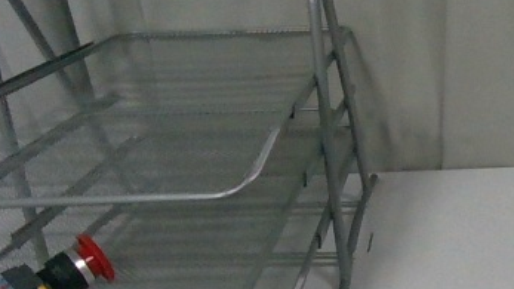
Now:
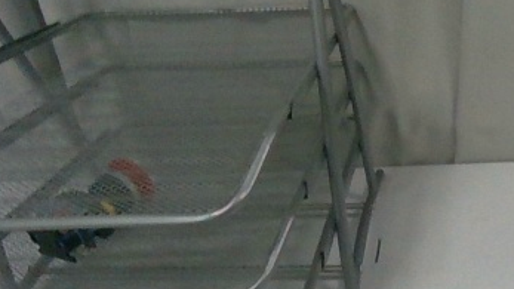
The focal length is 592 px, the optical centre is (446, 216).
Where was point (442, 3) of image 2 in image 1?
[427, 25]
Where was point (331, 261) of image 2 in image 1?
[326, 247]
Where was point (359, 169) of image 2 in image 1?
[354, 174]
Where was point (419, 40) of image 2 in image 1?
[408, 58]
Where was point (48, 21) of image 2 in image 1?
[82, 41]
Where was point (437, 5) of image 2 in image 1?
[423, 26]
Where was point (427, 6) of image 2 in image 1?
[414, 28]
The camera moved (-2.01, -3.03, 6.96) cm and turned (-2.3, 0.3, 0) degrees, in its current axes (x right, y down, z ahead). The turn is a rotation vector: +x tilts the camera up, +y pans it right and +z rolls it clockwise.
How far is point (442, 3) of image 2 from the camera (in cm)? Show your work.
Match in image 1: (427, 25)
Lens distortion: small
With the camera's turn undone = (427, 25) rotated by (2.3, -0.3, 0) degrees = (424, -2)
Parallax in x = 424 - 442 = -18 px
Pixels from centre = 424 - 446 = -22 px
Depth = (focal length × move right - pixels from centre × move ahead) / parallax = (592 × (-2.01) - (-22) × 6.96) / (-18) = (-1189.92 - (-153.12)) / (-18) = -1036.8 / (-18) = 57.6 cm
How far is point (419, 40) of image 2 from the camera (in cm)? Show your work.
Match in image 1: (408, 58)
Lens distortion: small
With the camera's turn undone = (408, 58) rotated by (2.3, -0.3, 0) degrees = (404, 32)
Parallax in x = 404 - 419 = -15 px
Pixels from centre = 404 - 446 = -42 px
Depth = (focal length × move right - pixels from centre × move ahead) / parallax = (592 × (-2.01) - (-42) × 6.96) / (-15) = (-1189.92 - (-292.32)) / (-15) = -897.6 / (-15) = 59.8 cm
